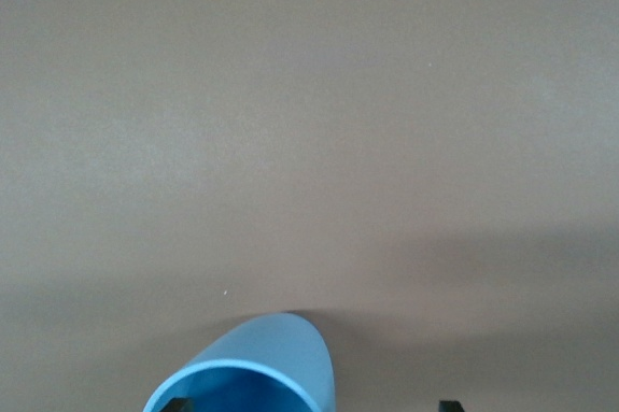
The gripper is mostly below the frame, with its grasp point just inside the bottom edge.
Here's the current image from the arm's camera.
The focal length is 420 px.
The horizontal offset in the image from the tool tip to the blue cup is 2 inches left.
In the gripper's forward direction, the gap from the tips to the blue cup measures 4 inches.
